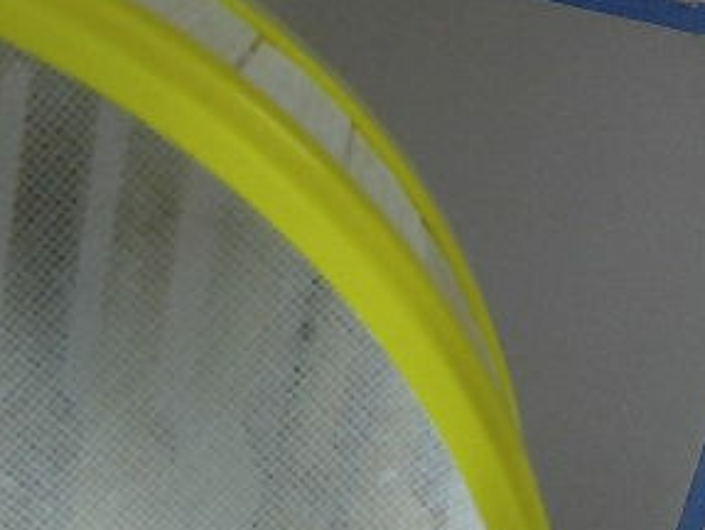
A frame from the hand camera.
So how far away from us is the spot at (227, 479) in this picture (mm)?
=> Roughly 180mm.
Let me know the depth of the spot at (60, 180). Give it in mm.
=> Maybe 170mm.
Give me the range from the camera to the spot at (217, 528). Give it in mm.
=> Estimated at 183mm.
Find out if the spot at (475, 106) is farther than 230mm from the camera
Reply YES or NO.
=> YES.
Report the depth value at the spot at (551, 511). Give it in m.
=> It's about 0.417m away.
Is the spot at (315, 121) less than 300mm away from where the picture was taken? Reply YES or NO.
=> YES.
